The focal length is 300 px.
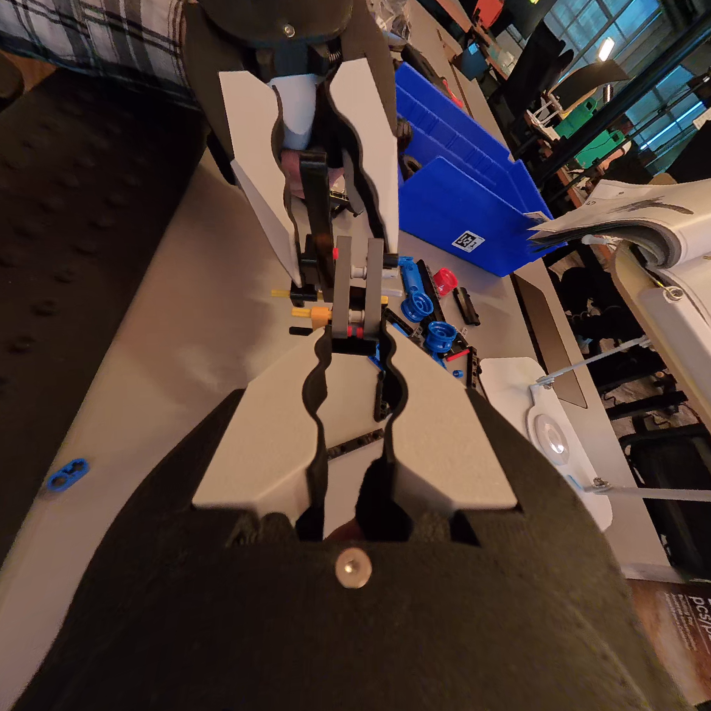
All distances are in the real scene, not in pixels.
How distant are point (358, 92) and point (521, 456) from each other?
18.1 centimetres

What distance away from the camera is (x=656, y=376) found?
8.017ft

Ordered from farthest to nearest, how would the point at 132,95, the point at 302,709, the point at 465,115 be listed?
1. the point at 465,115
2. the point at 132,95
3. the point at 302,709

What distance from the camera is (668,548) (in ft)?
3.23

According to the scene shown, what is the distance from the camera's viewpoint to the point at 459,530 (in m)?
0.06

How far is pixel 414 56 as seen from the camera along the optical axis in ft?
1.83

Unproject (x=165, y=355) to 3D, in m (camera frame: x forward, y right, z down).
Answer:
(0.194, -0.120, 0.000)

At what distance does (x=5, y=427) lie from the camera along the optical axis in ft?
0.42

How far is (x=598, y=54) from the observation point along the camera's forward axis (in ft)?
16.05

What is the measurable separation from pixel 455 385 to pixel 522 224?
424 mm

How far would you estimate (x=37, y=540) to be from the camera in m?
0.13

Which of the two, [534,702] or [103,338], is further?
[103,338]

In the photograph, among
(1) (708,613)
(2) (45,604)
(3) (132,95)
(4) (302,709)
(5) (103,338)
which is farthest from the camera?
(3) (132,95)

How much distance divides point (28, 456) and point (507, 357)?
465mm

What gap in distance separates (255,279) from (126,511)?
0.22m

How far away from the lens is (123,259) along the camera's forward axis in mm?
190

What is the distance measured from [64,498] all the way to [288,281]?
202mm

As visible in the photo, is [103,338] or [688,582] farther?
[688,582]

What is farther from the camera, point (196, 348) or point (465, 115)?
point (465, 115)

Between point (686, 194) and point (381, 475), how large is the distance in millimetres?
369

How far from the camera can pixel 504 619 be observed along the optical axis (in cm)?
4.4

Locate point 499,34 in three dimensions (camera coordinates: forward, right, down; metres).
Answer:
(4.628, 2.177, -4.854)

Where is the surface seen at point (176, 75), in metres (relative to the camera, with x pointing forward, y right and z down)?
(0.204, -0.119, -0.186)
